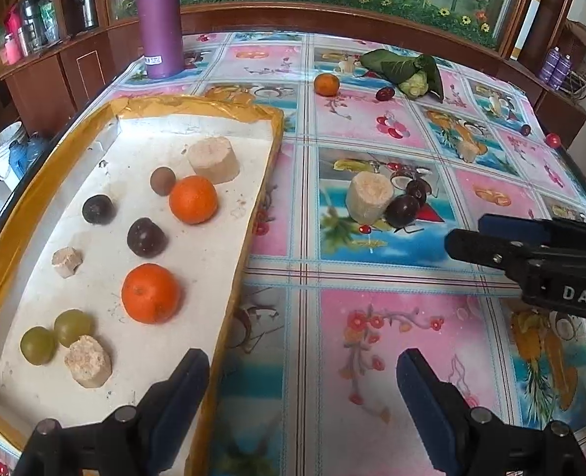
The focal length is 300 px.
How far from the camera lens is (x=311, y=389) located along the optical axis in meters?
0.150

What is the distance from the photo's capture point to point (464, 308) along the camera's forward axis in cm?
18.7

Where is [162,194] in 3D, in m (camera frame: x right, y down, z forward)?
(-0.104, -0.037, 0.225)

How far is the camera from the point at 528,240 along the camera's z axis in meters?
0.166

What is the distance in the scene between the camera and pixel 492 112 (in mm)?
415

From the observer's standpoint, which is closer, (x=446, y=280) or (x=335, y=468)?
(x=335, y=468)

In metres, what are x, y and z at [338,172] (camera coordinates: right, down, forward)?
(0.039, -0.058, 0.259)

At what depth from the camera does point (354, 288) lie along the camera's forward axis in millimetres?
191

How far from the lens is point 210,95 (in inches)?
13.29

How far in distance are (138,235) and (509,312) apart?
0.911 feet

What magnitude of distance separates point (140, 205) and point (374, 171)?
20.3 centimetres

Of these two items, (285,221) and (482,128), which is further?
(482,128)

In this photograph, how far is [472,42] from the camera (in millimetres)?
963

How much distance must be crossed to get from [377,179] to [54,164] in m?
0.264

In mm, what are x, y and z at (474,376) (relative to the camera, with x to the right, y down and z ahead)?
(119, 88, 156)

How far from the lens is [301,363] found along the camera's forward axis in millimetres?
159

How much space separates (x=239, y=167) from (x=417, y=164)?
0.558 ft

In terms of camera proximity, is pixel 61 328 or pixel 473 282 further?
pixel 473 282

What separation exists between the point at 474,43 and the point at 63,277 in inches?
61.17

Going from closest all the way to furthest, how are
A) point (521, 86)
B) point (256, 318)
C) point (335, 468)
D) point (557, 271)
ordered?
point (557, 271), point (335, 468), point (256, 318), point (521, 86)

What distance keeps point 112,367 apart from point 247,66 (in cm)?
42.6

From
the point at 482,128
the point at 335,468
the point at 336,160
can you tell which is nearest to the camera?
the point at 335,468

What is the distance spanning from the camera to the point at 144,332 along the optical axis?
0.529 feet
